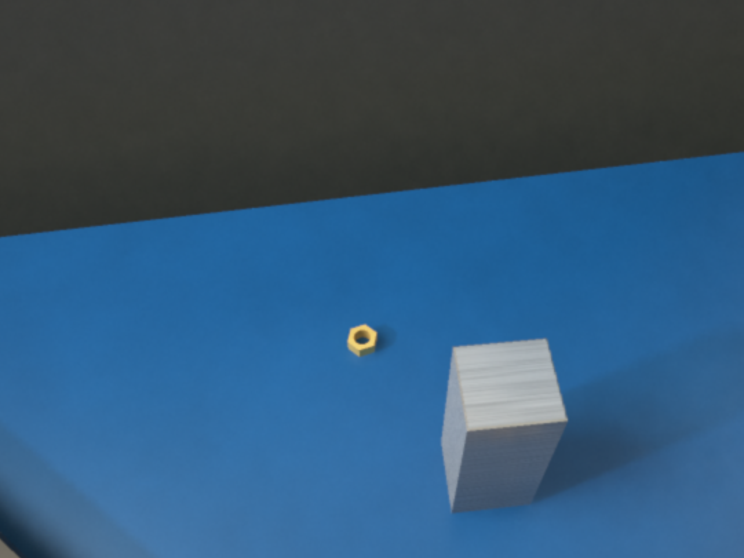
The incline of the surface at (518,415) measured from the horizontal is 1 degree.
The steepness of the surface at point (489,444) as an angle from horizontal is 90 degrees.
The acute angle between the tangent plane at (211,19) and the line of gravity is 0 degrees.
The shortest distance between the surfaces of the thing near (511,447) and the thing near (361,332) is 7.1 cm.
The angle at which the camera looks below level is 54 degrees.
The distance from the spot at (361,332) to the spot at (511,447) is 15.3 cm.
